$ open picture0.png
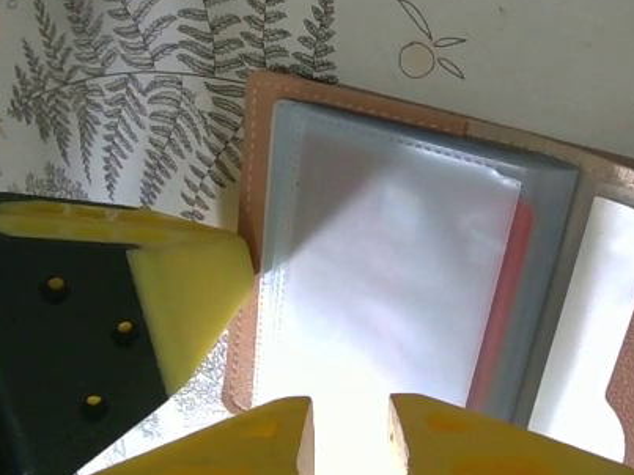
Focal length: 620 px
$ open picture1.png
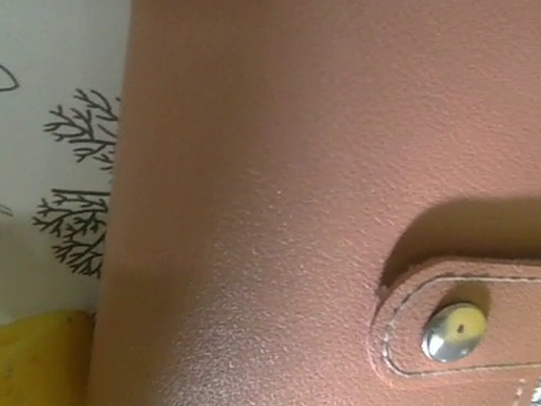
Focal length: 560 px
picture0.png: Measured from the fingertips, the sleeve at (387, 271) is 46 mm away.
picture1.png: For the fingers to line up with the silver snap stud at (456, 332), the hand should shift 15 mm to the right.
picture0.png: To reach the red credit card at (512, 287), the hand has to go right.
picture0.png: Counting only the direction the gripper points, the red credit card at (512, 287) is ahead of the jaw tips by 30 mm.
